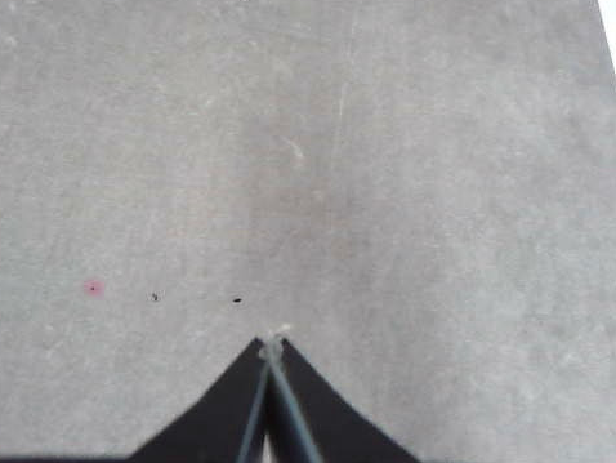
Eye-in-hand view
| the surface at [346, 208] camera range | 430 mm |
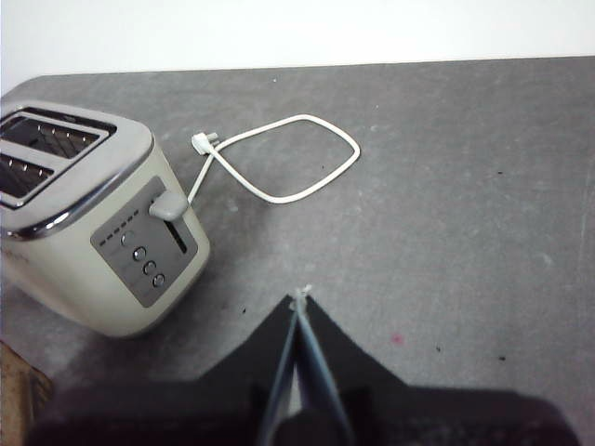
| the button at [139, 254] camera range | 383 mm |
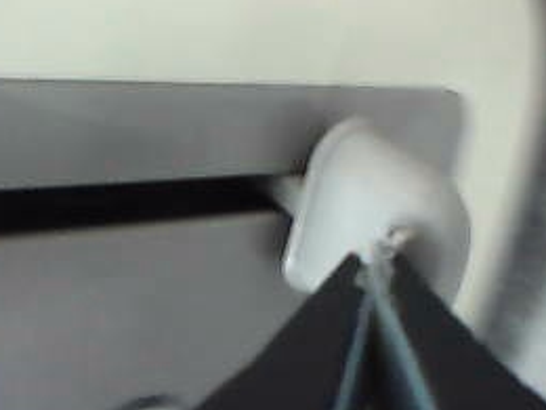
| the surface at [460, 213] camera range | 141 mm |
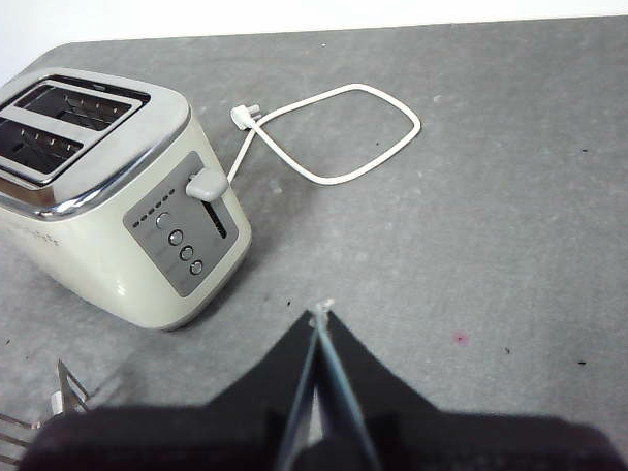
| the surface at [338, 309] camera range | 430 mm |
